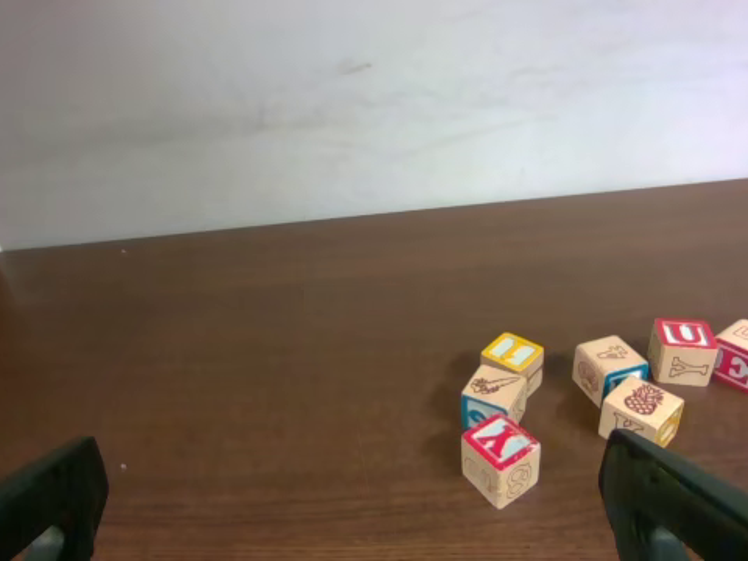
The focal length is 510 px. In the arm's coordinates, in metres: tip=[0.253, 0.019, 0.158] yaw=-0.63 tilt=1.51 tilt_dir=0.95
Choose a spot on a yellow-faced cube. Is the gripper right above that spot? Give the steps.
Yellow-faced cube: pixel (641, 407)
Where the gripper would land: below the image
Gap right in the image ≈ 0.139 m
Gap up in the image ≈ 0.140 m
Image right, in the arm's axes = (cos(yaw), sin(yaw)) = (cos(-0.63), sin(-0.63)) = (0.808, -0.589)
Image up, in the arm's axes = (-sin(yaw), cos(yaw)) = (0.589, 0.808)
Move = gap right × image right + gap up × image up = 0.139 × (0.808, -0.589) + 0.140 × (0.589, 0.808) = (0.195, 0.031) m
Target = tip + move = (0.253, 0.019) + (0.195, 0.031) = (0.448, 0.050) m
Distance to move = √(0.195² + 0.031²) = 0.197 m
Lined up (within 0.02 m)? 0.197 ≥ 0.02, so no
